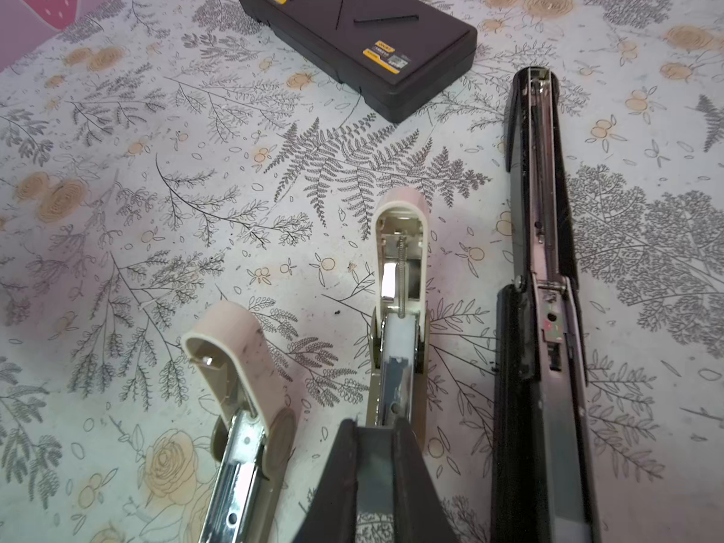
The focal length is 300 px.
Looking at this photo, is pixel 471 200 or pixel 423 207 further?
pixel 471 200

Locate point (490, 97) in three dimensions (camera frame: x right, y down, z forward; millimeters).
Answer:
(97, -122, 221)

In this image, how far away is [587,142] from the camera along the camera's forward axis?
191mm

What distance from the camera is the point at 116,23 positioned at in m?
0.361

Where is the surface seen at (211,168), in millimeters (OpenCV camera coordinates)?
(-115, -74, 238)

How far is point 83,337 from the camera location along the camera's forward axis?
0.642ft

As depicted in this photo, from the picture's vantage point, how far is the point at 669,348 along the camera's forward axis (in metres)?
0.138

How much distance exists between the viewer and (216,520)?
0.423 feet

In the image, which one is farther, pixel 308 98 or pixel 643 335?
pixel 308 98

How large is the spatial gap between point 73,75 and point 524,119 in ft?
1.441

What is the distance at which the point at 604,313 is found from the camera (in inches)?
5.86

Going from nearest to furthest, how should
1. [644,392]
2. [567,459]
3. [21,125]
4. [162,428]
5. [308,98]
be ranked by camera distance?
[567,459]
[644,392]
[162,428]
[308,98]
[21,125]

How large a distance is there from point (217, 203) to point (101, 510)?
0.169 m

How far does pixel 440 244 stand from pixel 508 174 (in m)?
0.066

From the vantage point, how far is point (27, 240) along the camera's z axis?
0.781 ft

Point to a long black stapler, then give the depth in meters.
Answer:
(539,283), 0.134 meters

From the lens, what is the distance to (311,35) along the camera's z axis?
248 millimetres

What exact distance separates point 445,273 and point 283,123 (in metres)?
0.174
